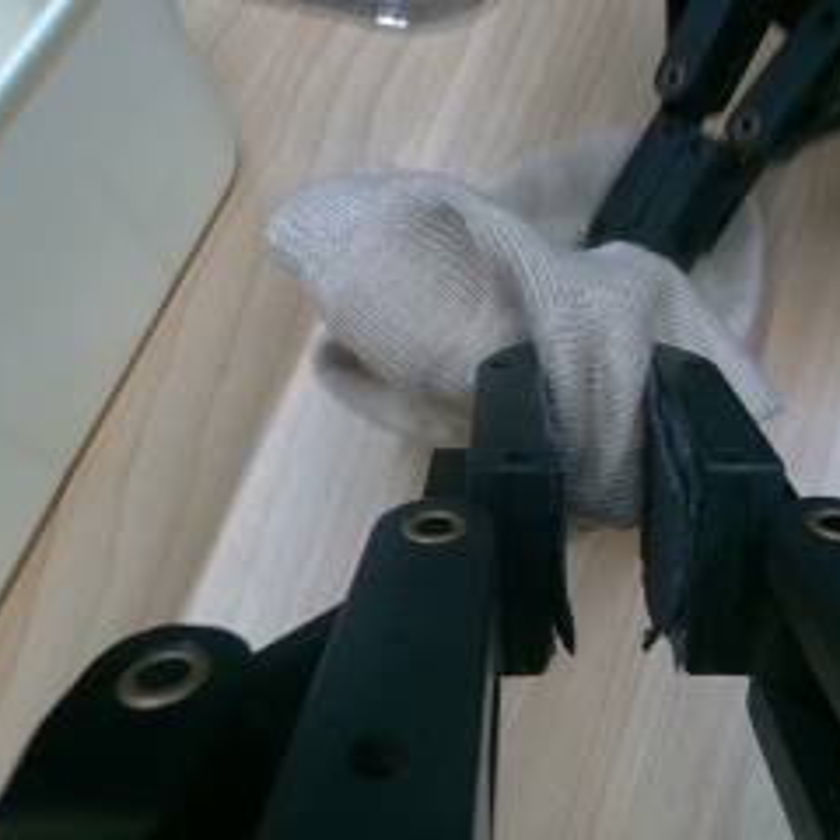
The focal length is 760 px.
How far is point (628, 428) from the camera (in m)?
0.103
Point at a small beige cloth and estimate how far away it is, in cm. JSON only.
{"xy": [439, 281], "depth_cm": 11.1}
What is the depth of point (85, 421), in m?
0.185
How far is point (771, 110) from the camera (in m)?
0.155
